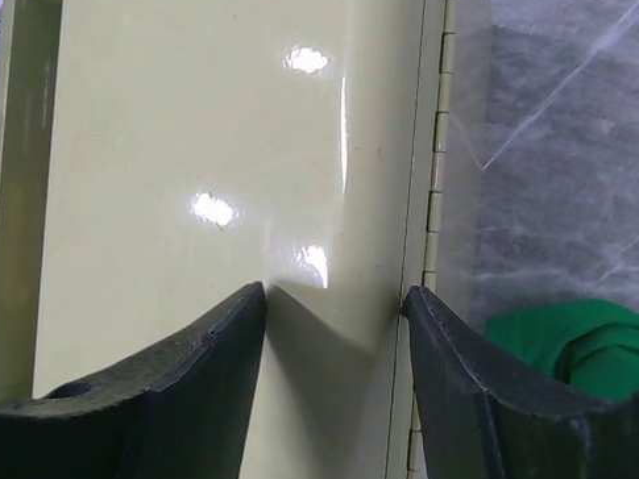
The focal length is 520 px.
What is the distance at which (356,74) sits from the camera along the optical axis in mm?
141

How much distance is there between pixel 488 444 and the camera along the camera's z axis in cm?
5.9

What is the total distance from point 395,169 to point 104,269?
111 millimetres

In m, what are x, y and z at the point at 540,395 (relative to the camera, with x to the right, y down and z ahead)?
(0.031, 0.022, 0.071)

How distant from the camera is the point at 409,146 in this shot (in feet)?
0.484

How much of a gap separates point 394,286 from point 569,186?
20.7 cm

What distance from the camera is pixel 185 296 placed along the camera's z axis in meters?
0.169

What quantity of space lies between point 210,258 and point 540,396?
0.116m

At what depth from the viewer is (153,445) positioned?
72 millimetres

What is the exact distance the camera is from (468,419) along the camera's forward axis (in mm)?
70

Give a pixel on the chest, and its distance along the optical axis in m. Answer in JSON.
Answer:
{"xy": [187, 116], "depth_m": 0.170}

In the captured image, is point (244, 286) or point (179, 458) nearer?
point (179, 458)

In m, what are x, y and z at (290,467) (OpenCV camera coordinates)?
(-0.008, 0.065, 0.148)

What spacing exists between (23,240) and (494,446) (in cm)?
30.5

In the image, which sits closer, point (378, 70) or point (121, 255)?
point (378, 70)

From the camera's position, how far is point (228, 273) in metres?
0.161

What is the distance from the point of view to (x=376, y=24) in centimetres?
14.1
